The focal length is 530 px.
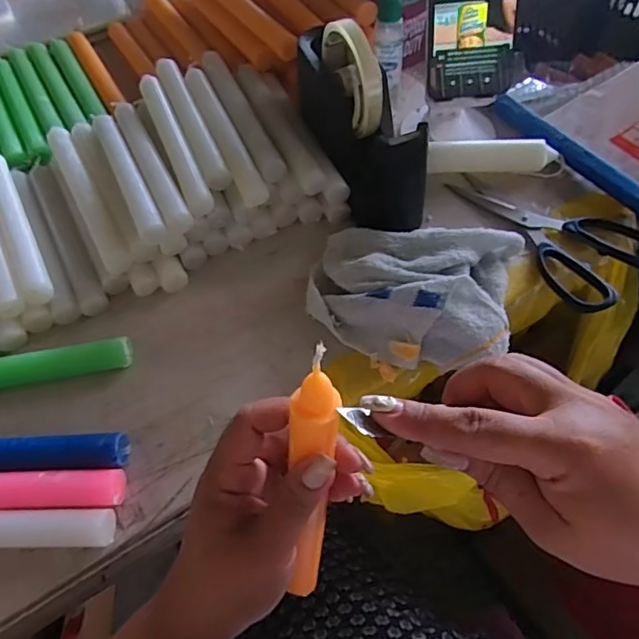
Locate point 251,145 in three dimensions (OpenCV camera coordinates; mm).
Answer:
(-60, -155, 469)

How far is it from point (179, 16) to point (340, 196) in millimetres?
352

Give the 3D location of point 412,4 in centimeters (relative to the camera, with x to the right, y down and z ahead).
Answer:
(9.5, -32.0, 53.6)

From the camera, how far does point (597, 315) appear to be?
0.496 m

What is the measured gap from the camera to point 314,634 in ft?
1.348

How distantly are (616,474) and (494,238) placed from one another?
0.854 feet

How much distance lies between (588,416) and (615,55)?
0.800m

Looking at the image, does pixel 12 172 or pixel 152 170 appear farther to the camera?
pixel 12 172

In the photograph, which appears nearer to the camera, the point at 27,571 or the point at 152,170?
the point at 27,571

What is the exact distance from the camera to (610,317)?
1.622 feet

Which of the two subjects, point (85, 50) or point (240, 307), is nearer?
point (240, 307)

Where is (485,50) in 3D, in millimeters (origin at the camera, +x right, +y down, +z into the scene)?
(144, -233, 457)

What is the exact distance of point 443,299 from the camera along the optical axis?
1.271ft

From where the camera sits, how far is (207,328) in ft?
1.417

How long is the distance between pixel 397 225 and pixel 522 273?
111mm

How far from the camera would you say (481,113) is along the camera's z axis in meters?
0.551

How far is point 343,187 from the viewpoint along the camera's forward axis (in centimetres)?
45.7

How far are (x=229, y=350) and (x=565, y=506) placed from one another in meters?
0.277

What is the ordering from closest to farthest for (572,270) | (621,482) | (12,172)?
(621,482), (572,270), (12,172)

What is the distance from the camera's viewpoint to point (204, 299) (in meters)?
0.448

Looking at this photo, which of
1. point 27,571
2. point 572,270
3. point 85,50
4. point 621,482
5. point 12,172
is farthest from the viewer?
point 85,50

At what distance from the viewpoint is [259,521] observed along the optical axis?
24.3 cm

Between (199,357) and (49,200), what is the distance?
0.230 meters
